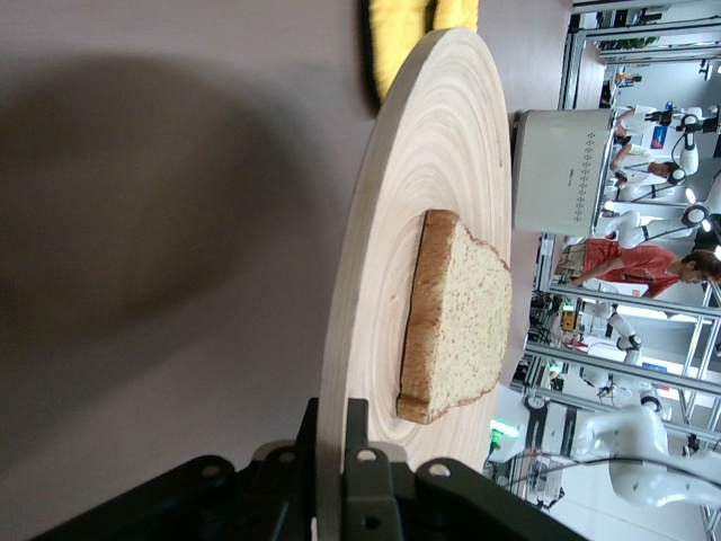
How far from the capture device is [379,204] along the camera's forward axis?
0.12 meters

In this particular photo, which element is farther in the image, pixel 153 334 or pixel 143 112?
pixel 153 334

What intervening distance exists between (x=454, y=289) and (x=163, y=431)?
175 mm

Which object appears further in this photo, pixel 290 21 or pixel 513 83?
pixel 513 83

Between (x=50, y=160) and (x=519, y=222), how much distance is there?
88.4 centimetres

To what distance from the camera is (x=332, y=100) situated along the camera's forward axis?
1.038 ft

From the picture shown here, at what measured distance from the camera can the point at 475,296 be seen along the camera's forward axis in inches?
11.20

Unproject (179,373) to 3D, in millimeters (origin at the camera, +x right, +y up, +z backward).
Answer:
(-98, -52, -232)

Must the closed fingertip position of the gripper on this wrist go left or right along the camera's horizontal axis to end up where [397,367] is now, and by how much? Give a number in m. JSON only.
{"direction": "right", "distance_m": 0.028}

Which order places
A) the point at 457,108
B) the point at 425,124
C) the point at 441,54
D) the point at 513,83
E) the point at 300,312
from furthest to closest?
the point at 513,83 → the point at 300,312 → the point at 457,108 → the point at 425,124 → the point at 441,54

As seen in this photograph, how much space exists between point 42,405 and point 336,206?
22.6 centimetres

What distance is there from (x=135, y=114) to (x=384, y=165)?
0.427ft

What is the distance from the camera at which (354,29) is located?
32.5cm

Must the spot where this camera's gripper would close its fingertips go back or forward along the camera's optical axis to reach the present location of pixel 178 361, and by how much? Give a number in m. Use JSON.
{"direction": "forward", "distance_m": 0.065}

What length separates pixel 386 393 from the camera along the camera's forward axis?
0.724ft

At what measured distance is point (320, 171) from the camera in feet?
1.04

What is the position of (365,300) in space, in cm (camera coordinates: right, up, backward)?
(0.1, -1.1, -18.8)

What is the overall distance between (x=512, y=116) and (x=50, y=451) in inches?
34.54

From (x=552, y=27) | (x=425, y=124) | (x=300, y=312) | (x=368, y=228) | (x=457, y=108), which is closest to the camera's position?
(x=368, y=228)

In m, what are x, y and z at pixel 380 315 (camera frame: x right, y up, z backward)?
(0.008, -0.019, -0.206)

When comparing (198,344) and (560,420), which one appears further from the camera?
(560,420)

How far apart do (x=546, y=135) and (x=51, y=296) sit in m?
0.87

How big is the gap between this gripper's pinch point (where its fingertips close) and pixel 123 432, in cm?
11.4

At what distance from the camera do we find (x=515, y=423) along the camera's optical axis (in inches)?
40.91

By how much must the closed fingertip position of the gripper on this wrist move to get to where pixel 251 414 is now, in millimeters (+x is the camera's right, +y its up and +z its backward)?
(-65, -31, -127)

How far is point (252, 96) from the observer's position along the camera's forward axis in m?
0.25

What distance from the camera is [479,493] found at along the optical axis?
10.1cm
